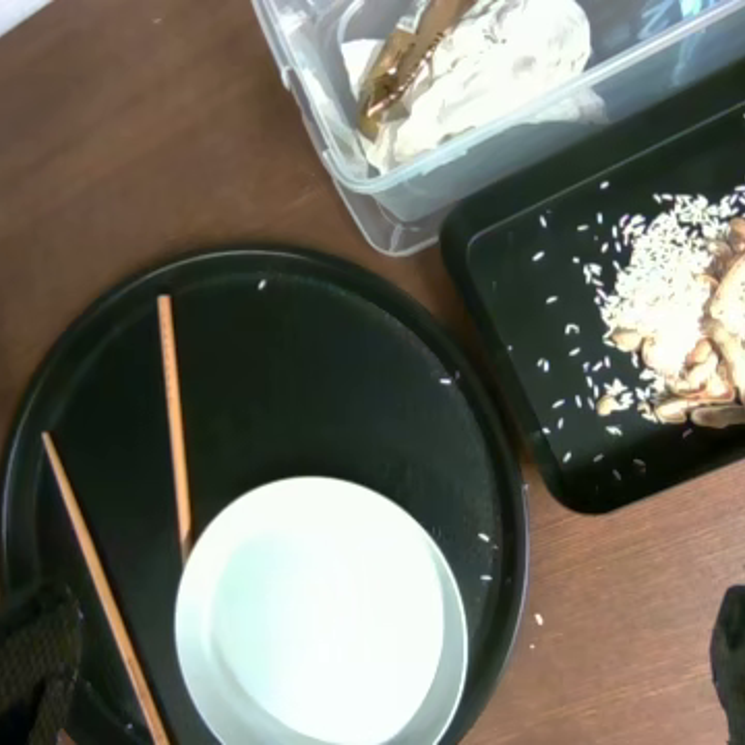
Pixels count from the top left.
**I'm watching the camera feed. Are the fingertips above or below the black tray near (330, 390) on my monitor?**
below

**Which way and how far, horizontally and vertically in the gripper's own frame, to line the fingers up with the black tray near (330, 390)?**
left 41 millimetres / down 117 millimetres

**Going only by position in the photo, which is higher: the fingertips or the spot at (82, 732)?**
the fingertips

